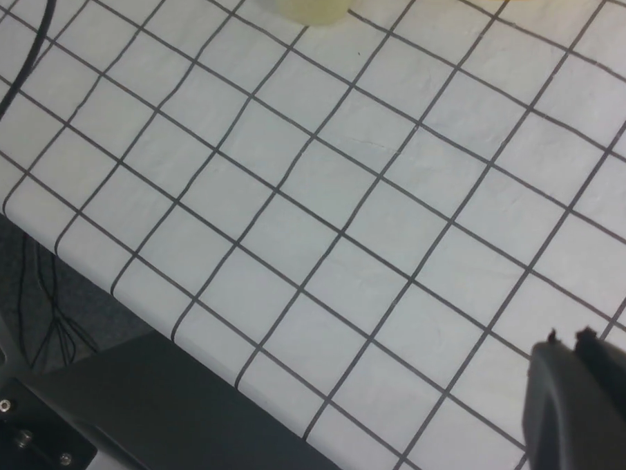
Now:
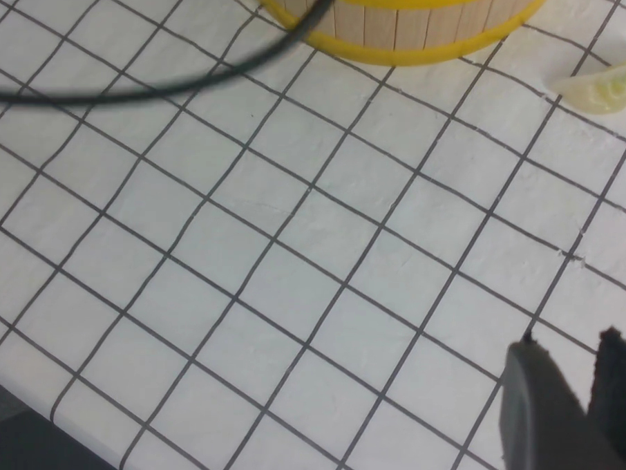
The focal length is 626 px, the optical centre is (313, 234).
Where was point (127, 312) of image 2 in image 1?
[240, 243]
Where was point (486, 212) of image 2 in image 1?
[604, 150]
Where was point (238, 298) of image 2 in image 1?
[344, 233]
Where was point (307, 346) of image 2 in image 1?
[412, 280]
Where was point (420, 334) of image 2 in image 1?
[529, 272]
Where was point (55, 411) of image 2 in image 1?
[176, 331]
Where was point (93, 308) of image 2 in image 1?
[209, 239]
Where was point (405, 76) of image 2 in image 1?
[520, 9]
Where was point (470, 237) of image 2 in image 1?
[585, 176]
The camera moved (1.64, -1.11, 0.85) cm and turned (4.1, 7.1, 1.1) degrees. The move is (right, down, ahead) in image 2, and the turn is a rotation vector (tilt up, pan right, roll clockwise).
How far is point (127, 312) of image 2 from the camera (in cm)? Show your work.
In image 1: (240, 243)
Lens distortion: small
Corrected for the turn = (240, 243) rotated by (-4.1, -7.1, -1.1) degrees = (160, 291)
Parallax in x = 160 - 127 = 33 px
Pixels from centre = 160 - 313 = -153 px
Depth = (focal length * move right - pixels from centre * move ahead) / parallax = (626 * 1.64 - (-153) * 0.85) / 33 = (1026.64 - (-130.05)) / 33 = 1156.69 / 33 = 35.1 cm
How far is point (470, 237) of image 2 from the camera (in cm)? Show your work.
In image 1: (585, 176)
Lens distortion: small
Corrected for the turn = (585, 176) rotated by (-4.1, -7.1, -1.1) degrees = (495, 218)
Parallax in x = 495 - 470 = 25 px
Pixels from centre = 495 - 313 = 182 px
Depth = (focal length * move right - pixels from centre * move ahead) / parallax = (626 * 1.64 - 182 * 0.85) / 25 = (1026.64 - 154.7) / 25 = 871.94 / 25 = 34.9 cm
